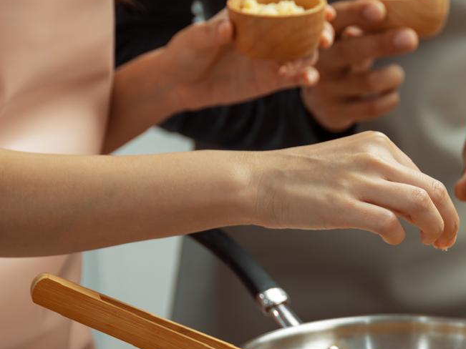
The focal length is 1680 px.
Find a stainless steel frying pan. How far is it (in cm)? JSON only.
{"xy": [404, 347], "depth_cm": 140.8}
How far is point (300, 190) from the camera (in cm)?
119.2
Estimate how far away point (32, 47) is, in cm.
140.8
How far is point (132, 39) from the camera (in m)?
1.894
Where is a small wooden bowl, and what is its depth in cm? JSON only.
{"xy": [278, 26], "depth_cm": 145.3}
